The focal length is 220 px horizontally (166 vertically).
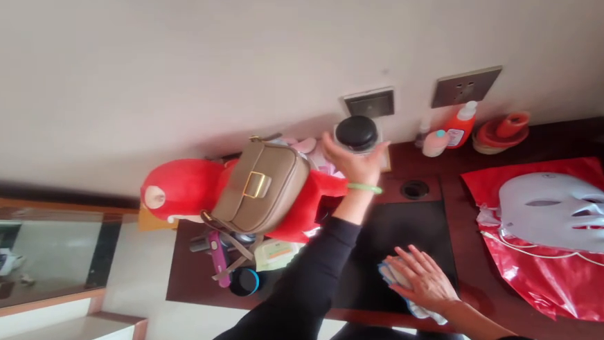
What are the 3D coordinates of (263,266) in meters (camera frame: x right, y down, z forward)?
(-0.102, 0.333, 0.532)

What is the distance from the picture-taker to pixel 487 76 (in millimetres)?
343

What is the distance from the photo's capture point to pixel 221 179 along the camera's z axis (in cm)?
54.0

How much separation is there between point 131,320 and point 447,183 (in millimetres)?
2284

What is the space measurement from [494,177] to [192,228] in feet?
2.867

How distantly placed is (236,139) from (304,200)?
275 mm

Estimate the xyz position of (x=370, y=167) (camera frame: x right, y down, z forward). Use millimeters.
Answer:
(122, -6, 376)

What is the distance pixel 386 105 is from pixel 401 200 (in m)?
0.309

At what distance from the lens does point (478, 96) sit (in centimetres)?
40.6

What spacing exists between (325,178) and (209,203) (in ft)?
0.916

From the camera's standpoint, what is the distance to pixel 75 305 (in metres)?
1.663

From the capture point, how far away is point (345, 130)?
16.67 inches

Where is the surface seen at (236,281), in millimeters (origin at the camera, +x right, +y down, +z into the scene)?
(-196, 441, 608)

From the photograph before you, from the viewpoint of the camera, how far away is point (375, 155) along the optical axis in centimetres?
38.0

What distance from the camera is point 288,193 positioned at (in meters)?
0.405

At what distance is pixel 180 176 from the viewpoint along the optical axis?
524 millimetres

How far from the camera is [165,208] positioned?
50.8 centimetres

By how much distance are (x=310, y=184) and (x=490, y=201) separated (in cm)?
42.1
